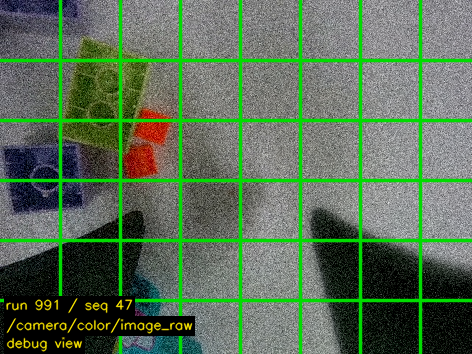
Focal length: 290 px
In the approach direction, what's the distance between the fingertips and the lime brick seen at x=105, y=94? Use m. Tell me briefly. Approximately 0.037m.
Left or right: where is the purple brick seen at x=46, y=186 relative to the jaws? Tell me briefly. Left, I think.
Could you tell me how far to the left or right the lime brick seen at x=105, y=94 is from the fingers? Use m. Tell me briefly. 0.057m left, approximately.
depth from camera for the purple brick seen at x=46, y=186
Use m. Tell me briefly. Looks like 0.136m.
